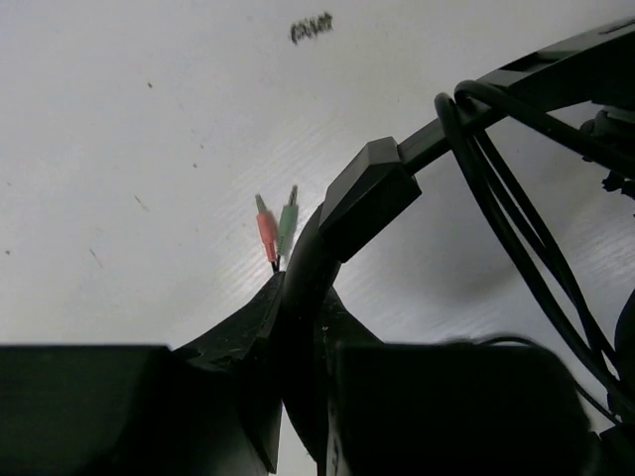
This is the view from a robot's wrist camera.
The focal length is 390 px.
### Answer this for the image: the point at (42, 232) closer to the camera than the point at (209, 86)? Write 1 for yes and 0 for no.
0

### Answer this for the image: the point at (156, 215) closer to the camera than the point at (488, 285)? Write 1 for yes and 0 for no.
0

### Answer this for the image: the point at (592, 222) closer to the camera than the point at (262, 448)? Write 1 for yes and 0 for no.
0

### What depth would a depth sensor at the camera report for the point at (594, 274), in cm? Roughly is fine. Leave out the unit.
23

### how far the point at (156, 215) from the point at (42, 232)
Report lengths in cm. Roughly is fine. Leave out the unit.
11

